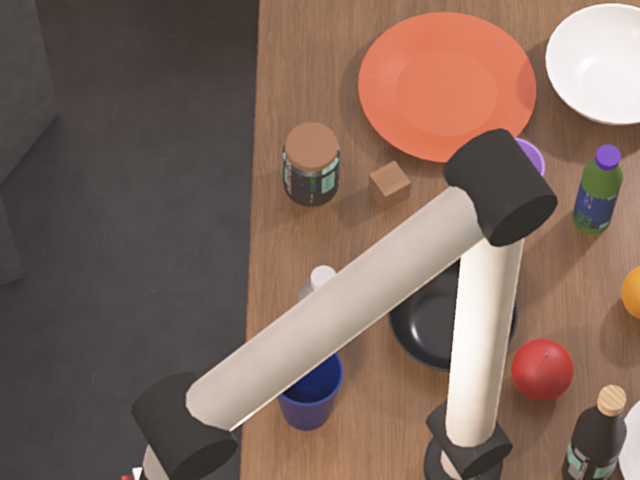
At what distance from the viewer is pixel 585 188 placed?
7.900ft

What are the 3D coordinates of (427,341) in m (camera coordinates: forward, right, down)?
(2.412, 0.136, 0.128)

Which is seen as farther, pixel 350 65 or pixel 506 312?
pixel 350 65

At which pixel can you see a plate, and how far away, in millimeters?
[445,83], 2594 millimeters

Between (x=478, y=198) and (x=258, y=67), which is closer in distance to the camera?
(x=478, y=198)

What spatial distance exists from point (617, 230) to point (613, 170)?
0.14 metres

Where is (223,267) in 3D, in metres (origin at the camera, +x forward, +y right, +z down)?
(3.409, -0.172, 0.049)

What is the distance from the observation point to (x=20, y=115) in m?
3.41

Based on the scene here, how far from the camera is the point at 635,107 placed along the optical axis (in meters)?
2.58

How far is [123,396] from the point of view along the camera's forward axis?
329.1 cm

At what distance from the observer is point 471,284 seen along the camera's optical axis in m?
1.83

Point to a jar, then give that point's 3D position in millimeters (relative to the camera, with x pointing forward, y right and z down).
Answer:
[311,164], at (2416, -11, -95)

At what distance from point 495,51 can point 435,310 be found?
0.40m

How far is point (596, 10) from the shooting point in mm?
2594

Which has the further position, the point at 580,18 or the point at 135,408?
the point at 580,18

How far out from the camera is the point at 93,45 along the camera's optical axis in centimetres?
363.1

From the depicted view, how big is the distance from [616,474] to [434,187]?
0.45 m

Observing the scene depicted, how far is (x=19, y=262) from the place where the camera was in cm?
334.4

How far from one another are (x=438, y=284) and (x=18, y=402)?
109.8 centimetres
